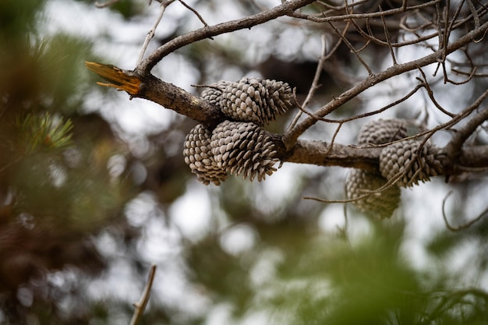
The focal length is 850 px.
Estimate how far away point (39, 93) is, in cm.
101.6
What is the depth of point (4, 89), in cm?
97.4
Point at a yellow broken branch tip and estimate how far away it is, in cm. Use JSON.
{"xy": [116, 78], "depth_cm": 73.4}
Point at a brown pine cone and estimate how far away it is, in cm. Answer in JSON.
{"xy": [256, 100], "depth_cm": 80.5}
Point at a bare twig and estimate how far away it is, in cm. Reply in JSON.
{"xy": [314, 81], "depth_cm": 93.6}
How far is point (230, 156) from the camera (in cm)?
78.7
